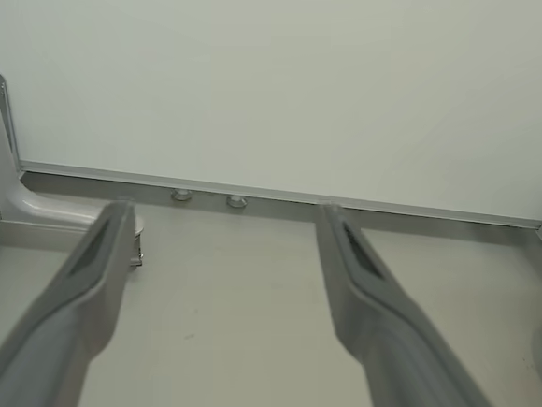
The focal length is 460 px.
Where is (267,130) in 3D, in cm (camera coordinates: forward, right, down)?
(73.4, -0.6, -11.4)

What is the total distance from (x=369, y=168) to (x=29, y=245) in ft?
1.77

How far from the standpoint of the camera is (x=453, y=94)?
71.9 centimetres

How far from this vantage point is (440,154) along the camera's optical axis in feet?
2.56

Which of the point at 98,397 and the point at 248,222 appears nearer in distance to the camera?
the point at 98,397

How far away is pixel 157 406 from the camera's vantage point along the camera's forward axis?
1.567 ft

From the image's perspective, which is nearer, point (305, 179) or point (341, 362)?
point (341, 362)

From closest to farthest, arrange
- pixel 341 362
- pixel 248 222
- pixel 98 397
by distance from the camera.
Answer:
pixel 98 397
pixel 341 362
pixel 248 222

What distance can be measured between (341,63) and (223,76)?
168mm

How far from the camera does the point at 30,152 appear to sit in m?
0.72

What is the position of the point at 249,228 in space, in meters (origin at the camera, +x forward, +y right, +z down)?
(0.743, -0.034, 0.040)

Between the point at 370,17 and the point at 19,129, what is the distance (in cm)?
54.9

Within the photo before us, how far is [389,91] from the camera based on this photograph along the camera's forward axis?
0.71 meters

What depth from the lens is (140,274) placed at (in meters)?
0.61

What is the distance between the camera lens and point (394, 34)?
25.93 inches

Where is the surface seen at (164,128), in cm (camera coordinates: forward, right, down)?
(71.8, -16.8, -11.9)

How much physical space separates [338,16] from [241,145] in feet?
0.76

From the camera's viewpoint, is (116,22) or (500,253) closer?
(116,22)

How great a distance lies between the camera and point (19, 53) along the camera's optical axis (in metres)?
0.63

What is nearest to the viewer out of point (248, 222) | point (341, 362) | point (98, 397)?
point (98, 397)

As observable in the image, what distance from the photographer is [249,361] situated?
0.55 metres

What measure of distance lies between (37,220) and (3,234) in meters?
0.05

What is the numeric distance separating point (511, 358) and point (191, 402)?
0.46 meters
